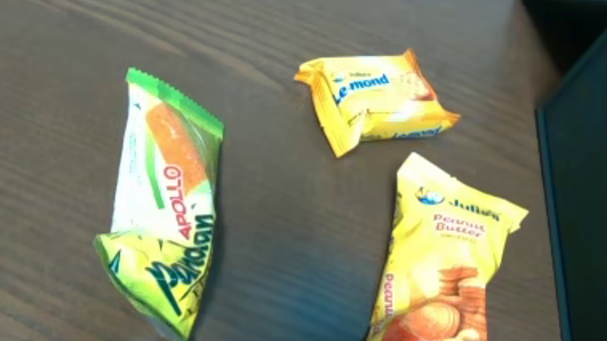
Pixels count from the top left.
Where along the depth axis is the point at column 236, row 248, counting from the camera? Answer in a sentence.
The depth is 23.5 cm.
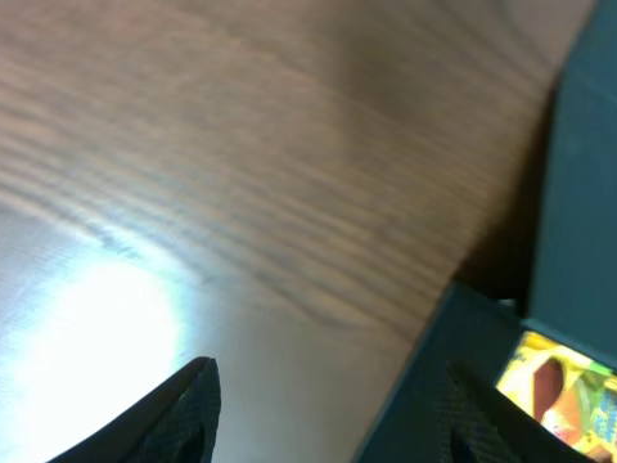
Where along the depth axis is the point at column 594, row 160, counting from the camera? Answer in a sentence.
The depth is 25.2 cm.
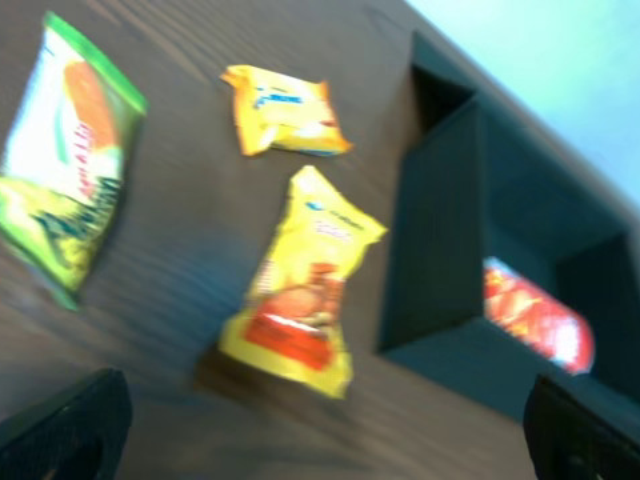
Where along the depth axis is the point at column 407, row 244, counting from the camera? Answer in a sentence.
The depth is 29.1 cm.
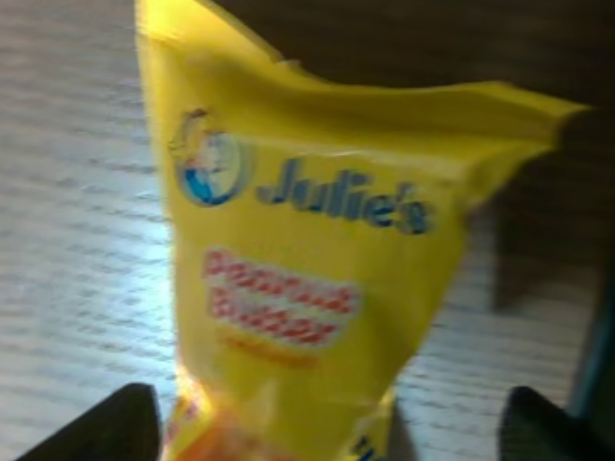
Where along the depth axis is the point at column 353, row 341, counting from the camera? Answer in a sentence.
The depth is 7.6 cm.
